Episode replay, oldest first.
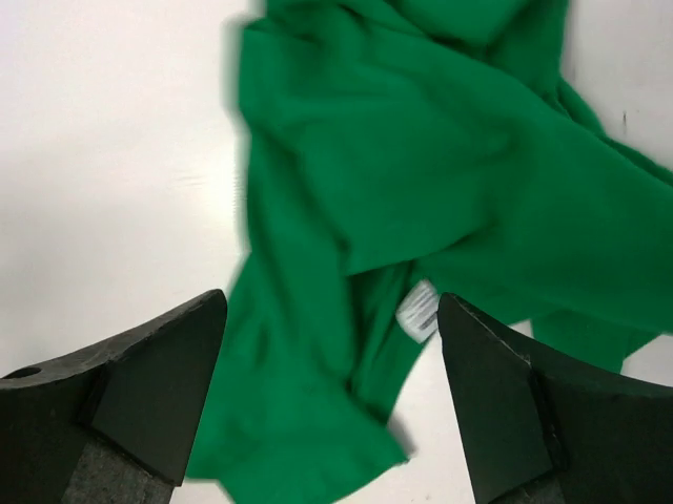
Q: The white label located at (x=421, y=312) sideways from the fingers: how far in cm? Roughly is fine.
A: 5 right
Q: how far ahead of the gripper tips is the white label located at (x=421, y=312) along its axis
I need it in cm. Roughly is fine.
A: 6
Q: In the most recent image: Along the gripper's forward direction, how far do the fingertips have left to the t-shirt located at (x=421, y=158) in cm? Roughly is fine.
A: 10
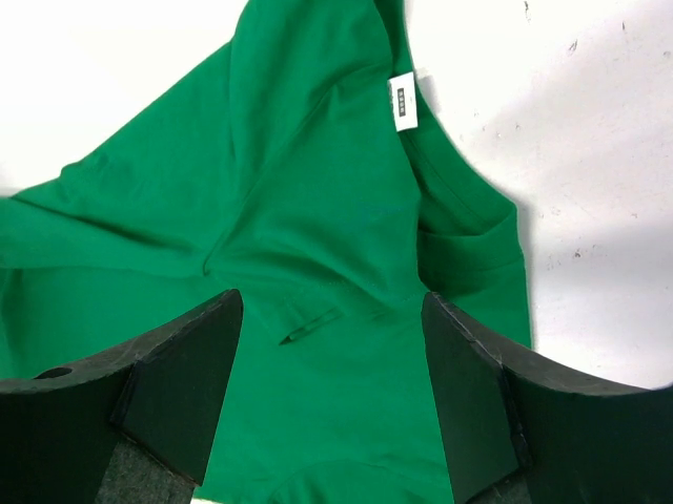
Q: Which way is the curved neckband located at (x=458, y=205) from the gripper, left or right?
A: right
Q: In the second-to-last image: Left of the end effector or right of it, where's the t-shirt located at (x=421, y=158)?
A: right
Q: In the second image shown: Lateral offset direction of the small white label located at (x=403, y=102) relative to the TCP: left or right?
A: right
